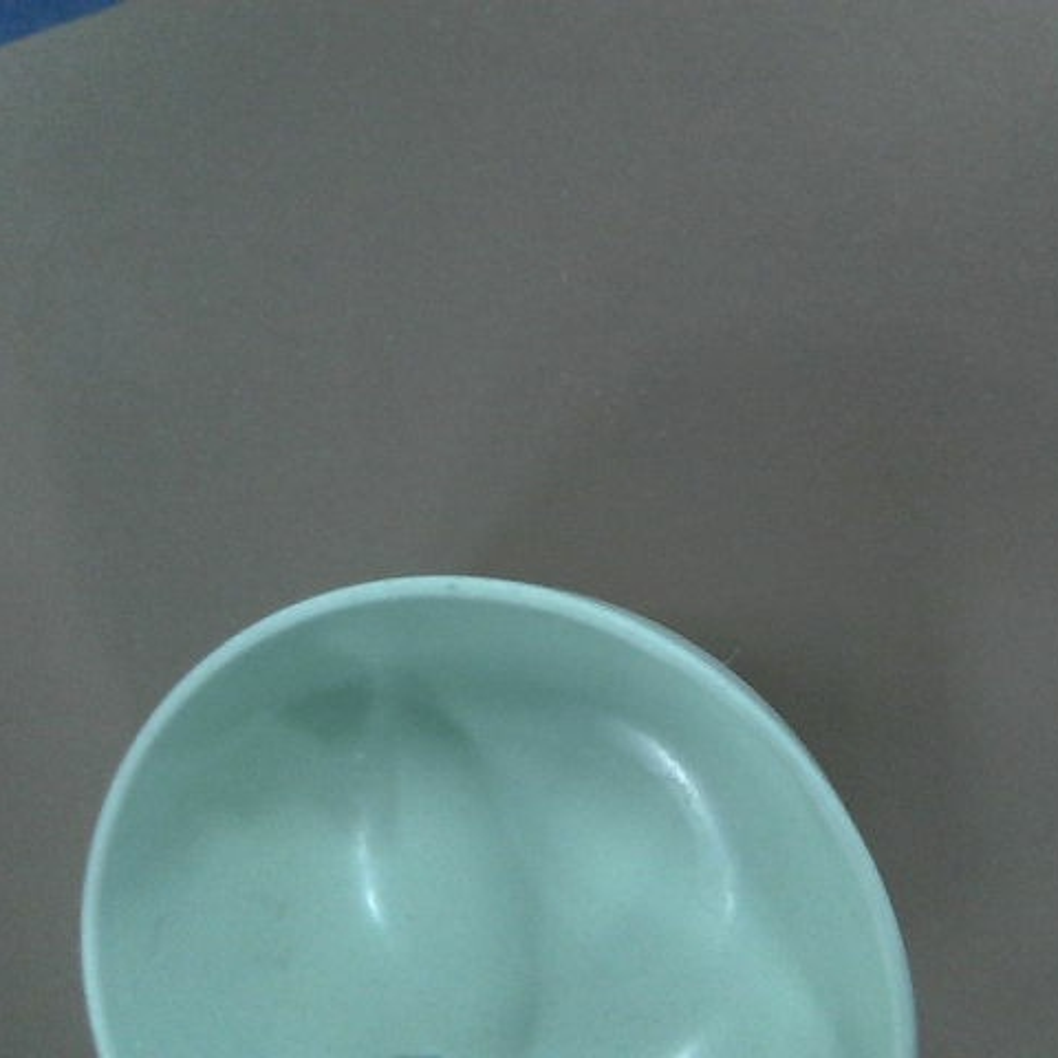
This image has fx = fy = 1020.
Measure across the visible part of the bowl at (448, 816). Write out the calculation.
Physical size ≈ 12.1 cm
Opposite edges: (100, 817), (847, 817)
Size in pixels = 847 - 100 = 747 px
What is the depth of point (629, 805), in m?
0.192
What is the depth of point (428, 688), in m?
0.188
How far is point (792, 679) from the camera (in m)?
0.199
